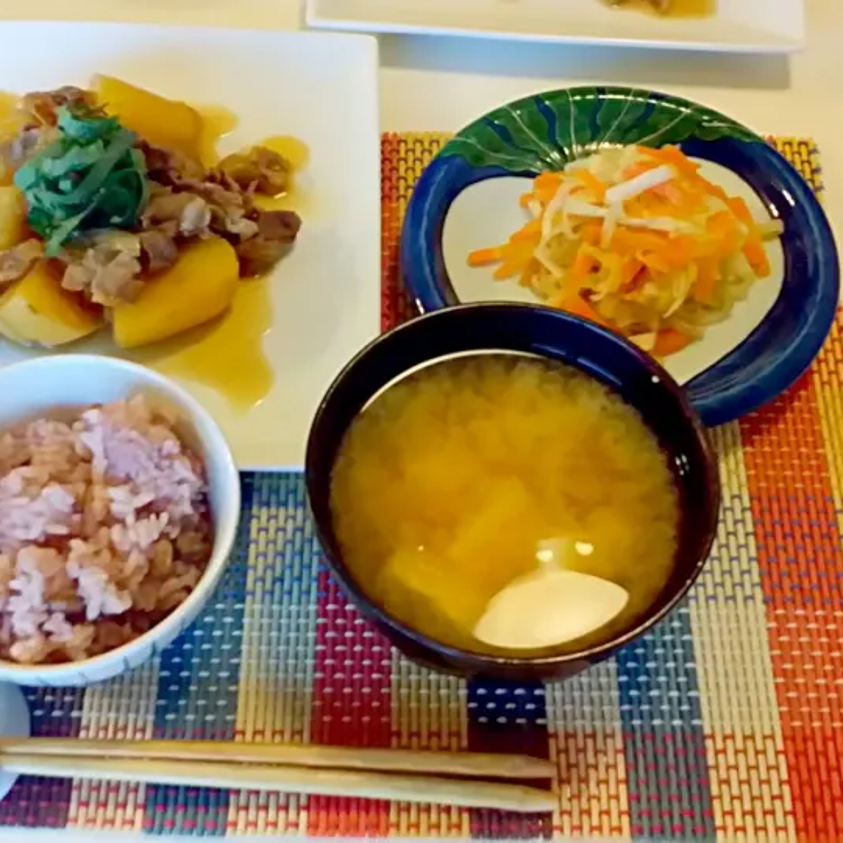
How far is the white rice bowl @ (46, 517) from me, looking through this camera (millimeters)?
493 millimeters
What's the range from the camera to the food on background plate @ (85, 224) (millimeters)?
565 millimeters
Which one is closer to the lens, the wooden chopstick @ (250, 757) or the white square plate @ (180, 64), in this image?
the wooden chopstick
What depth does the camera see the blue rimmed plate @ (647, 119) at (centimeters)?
60 centimeters
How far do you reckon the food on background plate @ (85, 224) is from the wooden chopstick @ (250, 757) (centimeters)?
20 centimeters
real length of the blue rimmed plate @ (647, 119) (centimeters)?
16 centimeters
